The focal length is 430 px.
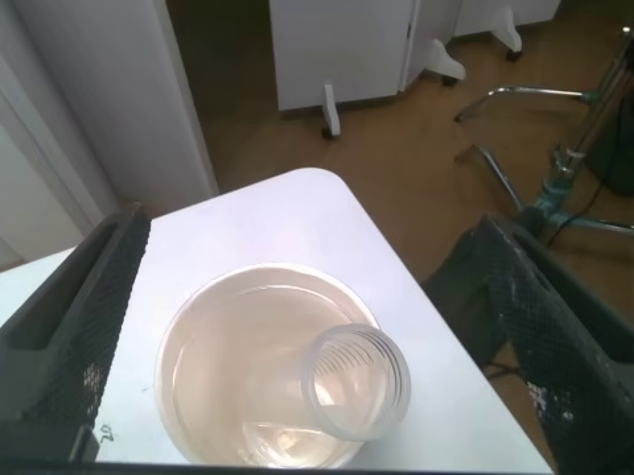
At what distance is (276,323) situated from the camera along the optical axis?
146mm

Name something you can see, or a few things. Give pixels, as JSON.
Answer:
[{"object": "clear test tube", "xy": [357, 383]}]

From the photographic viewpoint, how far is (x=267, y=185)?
30.5cm

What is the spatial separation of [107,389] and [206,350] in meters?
0.12

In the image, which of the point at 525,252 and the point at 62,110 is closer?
the point at 525,252

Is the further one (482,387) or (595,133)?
(595,133)

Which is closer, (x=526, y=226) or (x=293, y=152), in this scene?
(x=526, y=226)

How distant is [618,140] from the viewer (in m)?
1.12

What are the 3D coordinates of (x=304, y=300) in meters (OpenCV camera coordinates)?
(-0.005, 0.021, 0.147)

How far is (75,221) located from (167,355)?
822mm

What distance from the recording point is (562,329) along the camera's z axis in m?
0.09

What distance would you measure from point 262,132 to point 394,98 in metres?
0.46

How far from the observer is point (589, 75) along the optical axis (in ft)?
4.96

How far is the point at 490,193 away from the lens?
1219mm

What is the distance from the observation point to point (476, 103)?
1378 millimetres

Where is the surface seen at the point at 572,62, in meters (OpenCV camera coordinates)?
(0.873, -0.602, 1.559)

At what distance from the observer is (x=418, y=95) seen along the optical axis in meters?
1.47

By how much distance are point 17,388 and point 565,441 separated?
99 mm
